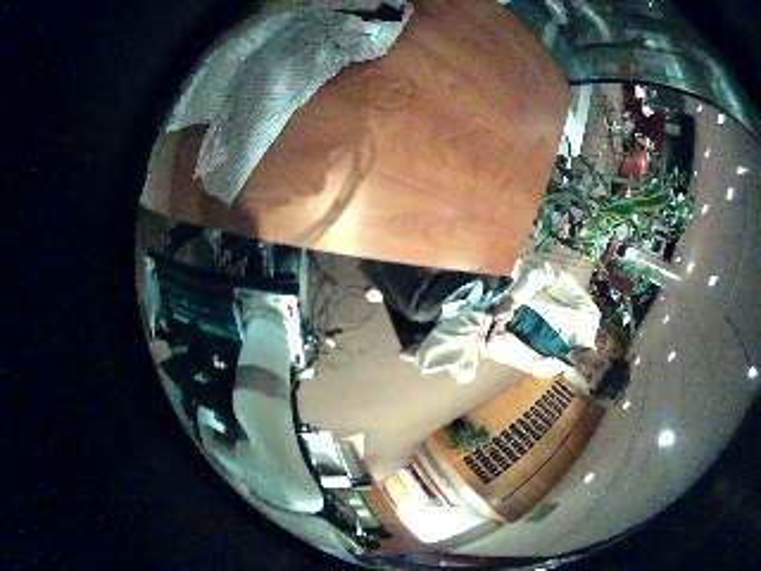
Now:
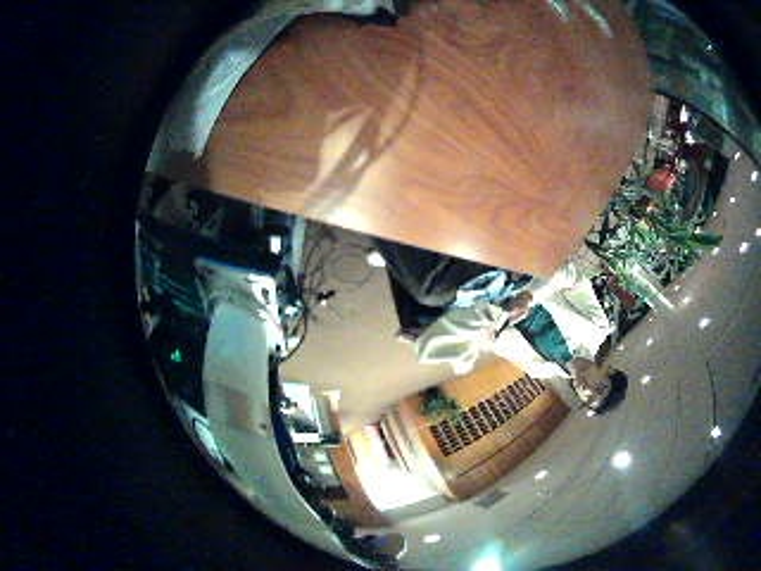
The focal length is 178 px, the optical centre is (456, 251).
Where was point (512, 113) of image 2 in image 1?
[415, 172]
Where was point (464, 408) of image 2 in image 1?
[496, 432]
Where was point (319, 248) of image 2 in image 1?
[322, 292]
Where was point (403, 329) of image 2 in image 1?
[403, 348]
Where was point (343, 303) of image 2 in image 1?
[350, 343]
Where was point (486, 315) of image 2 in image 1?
[471, 321]
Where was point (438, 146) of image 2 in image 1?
[378, 203]
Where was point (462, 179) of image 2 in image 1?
[396, 217]
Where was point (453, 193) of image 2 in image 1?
[393, 225]
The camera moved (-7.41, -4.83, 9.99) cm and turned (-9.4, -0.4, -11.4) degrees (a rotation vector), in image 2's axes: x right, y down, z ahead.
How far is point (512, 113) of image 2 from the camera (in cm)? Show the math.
Same point in image 1: (415, 172)
Lens distortion: too large to triangulate
Depth ≈ 11.6 cm
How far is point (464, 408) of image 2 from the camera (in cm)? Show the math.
Same point in image 1: (496, 432)
Lens distortion: too large to triangulate
Depth ≈ 333.6 cm
